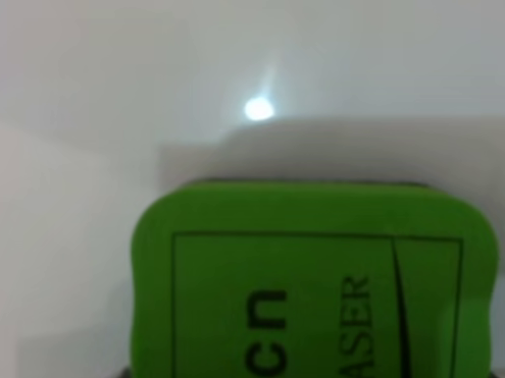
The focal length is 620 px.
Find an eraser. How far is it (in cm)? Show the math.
Location: (310, 335)
Endpoints: (133, 334), (490, 334)
Size in pixels = 490 − 133 = 357 px
True size ≈ 5.5 cm
Depth = focal length × true size / size in pixels = 620 × 5.5 / 357 = 9.6 cm
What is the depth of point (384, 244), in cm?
9.4
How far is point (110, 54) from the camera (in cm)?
10.6
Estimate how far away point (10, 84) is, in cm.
10.7
